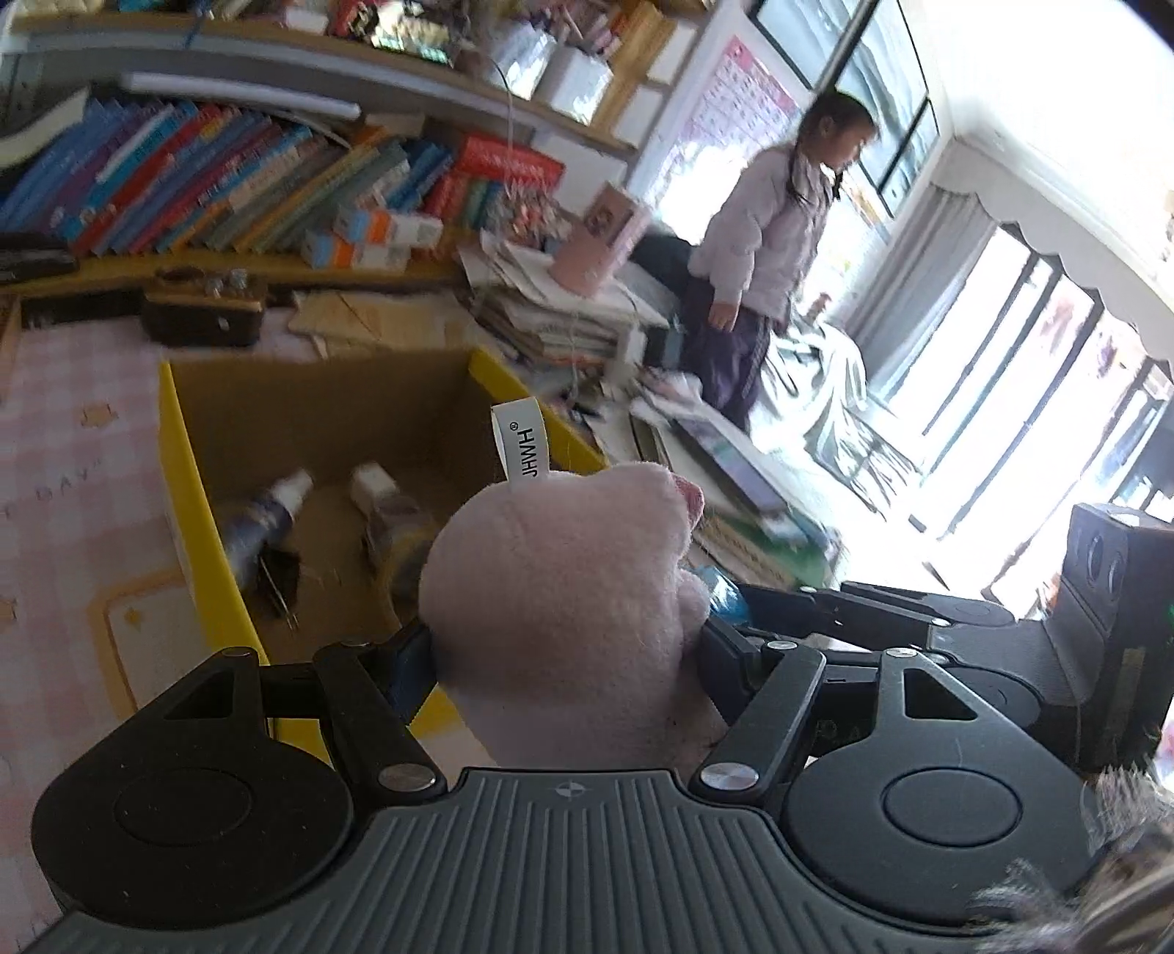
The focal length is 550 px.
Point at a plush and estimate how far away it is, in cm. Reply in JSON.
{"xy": [564, 614], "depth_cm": 11.2}
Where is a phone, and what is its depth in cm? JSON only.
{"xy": [723, 459], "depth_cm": 58.2}
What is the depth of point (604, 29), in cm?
57.2
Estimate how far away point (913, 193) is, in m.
2.428
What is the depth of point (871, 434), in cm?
209.4
